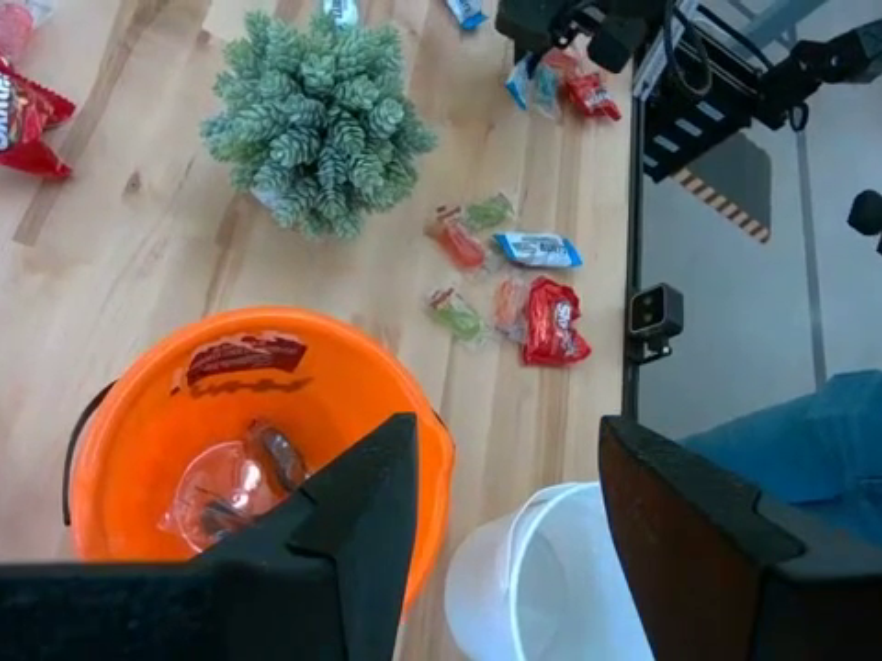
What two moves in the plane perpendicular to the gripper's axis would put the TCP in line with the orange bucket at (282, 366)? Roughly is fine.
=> left by 110 mm and down by 75 mm
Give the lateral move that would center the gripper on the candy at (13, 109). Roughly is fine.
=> left by 281 mm
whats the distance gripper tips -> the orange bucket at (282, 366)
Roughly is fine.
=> ~251 mm
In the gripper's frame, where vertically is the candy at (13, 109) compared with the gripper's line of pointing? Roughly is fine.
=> up by 63 mm
